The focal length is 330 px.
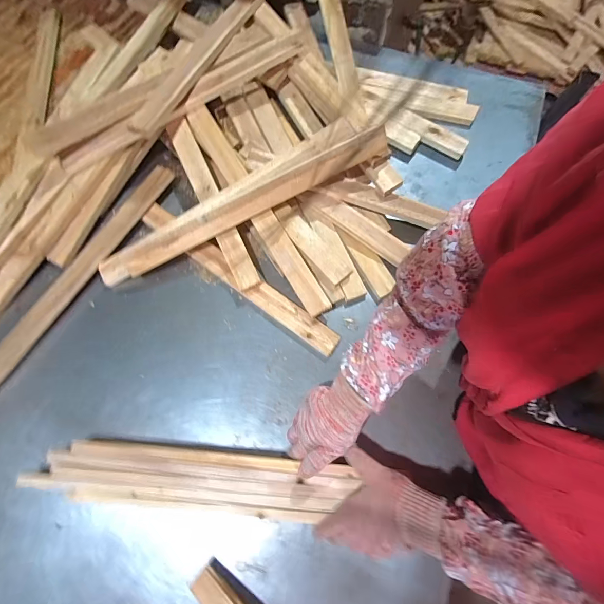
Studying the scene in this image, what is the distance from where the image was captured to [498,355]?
0.863 ft

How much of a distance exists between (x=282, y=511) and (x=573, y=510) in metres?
0.34

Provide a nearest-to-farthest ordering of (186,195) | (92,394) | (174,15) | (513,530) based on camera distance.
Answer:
(513,530) → (92,394) → (186,195) → (174,15)

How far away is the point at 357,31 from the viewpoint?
81.7 centimetres

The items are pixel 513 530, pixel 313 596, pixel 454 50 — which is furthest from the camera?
pixel 454 50

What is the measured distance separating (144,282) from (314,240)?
12.27 inches

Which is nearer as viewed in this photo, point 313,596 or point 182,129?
point 313,596

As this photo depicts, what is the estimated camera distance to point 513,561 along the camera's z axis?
0.31 meters

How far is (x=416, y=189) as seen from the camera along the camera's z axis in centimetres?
67.6

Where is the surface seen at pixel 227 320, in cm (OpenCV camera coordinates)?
(-13.1, 3.5, 57.7)

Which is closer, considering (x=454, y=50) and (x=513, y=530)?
(x=513, y=530)

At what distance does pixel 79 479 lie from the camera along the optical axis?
44.3 cm

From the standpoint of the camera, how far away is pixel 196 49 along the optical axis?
0.67 metres

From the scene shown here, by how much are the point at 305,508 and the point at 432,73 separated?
36.08 inches

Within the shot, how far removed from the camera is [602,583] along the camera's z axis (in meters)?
0.18

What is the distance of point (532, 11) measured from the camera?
1515 millimetres

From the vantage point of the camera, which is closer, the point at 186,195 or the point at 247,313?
the point at 247,313

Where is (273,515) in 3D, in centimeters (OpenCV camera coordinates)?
(-3.9, 29.3, 43.3)

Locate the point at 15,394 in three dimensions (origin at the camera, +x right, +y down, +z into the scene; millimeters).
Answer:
(-451, 147, 512)

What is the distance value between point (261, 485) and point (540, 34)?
2048mm

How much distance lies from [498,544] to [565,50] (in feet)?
6.33

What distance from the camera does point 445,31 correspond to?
180.2 centimetres

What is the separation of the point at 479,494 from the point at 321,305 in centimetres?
36.5
